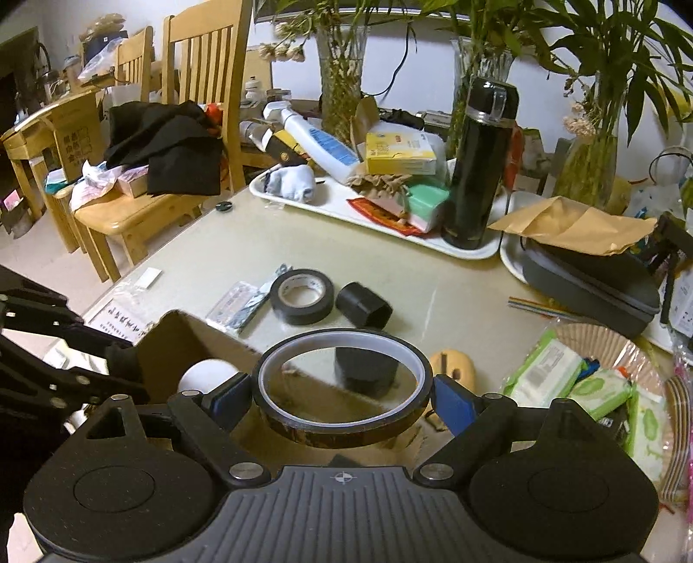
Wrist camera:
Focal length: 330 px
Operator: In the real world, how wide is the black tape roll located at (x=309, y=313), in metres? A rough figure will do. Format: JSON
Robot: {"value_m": 0.07}
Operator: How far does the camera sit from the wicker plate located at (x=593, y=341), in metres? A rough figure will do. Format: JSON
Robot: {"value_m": 0.30}
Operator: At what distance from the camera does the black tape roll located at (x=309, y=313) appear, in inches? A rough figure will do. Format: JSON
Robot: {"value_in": 13}
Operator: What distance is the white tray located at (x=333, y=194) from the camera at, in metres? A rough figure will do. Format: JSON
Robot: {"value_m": 0.53}
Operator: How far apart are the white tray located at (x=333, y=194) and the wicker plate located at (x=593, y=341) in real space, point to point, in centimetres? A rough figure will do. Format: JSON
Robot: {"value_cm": 45}
